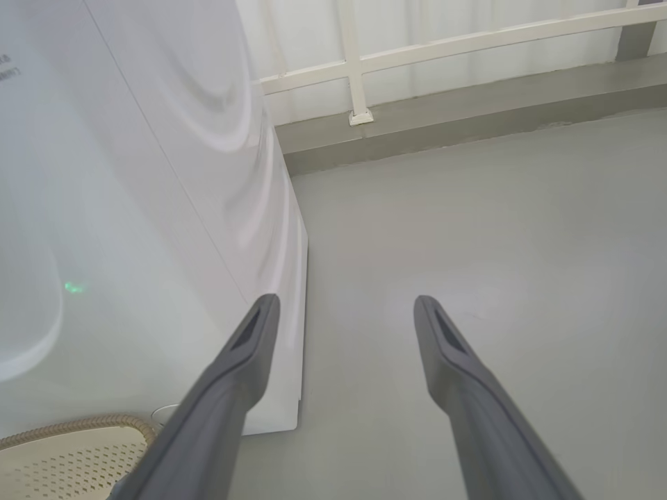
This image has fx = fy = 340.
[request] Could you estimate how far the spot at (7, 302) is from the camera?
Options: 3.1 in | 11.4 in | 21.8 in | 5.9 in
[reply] 11.4 in
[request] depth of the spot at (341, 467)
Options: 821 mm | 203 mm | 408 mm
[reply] 408 mm
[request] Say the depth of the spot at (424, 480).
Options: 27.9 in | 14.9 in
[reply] 14.9 in
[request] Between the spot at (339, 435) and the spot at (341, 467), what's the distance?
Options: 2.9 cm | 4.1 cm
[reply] 4.1 cm
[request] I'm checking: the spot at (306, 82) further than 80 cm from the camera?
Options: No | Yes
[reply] Yes
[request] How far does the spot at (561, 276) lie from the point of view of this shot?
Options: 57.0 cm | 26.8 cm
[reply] 57.0 cm
